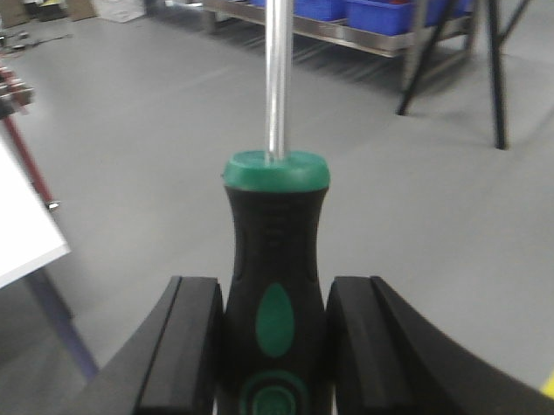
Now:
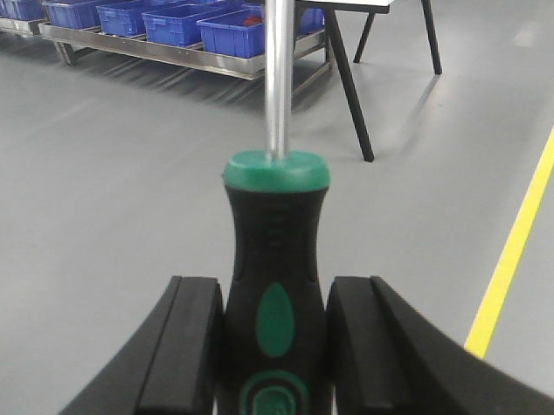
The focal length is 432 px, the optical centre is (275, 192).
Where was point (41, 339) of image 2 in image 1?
[191, 254]
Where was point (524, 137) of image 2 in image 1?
out of view
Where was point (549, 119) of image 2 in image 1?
out of view
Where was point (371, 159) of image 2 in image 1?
[505, 146]
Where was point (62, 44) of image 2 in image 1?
[209, 14]
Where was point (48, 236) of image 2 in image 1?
[196, 175]
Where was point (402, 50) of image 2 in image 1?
[548, 44]
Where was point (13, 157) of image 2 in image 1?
[166, 108]
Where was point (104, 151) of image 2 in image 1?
[242, 111]
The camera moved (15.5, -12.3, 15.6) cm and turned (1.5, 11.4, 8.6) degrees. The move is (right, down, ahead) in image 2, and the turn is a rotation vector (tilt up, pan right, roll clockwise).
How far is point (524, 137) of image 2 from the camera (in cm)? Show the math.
Match in image 1: out of view, so can't triangulate
Depth by eye ≈ 205.0 cm
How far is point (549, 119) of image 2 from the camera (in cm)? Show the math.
Match in image 1: out of view, so can't triangulate
Depth by eye ≈ 215.2 cm
